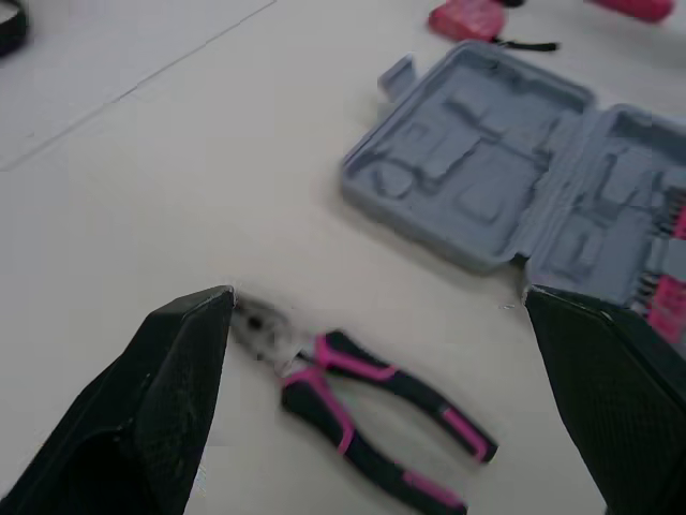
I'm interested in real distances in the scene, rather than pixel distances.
The straight-line distance between pixel (318, 429) and pixel (322, 353) is 0.034 m.
The photo places pixel (309, 300) at a depth of 0.231 m.
As the crow flies, pixel (309, 300) to pixel (389, 444) is 0.083 m.
A string stretched from pixel (547, 263) to pixel (202, 399) would measure 0.219 m.
In this photo, of pixel (389, 444) and pixel (547, 263), the more distant one is pixel (547, 263).
